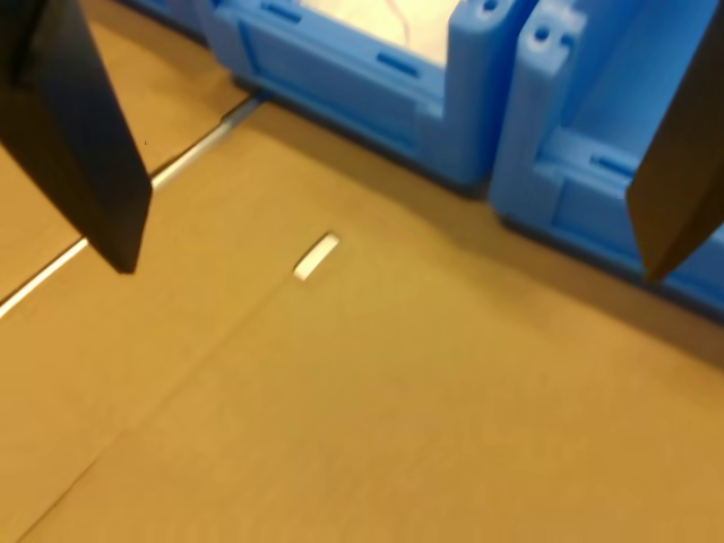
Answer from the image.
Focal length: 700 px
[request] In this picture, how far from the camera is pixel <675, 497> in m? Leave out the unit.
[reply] 0.245
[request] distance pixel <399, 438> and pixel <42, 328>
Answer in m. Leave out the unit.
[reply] 0.145
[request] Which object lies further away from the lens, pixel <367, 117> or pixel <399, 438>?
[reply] pixel <367, 117>
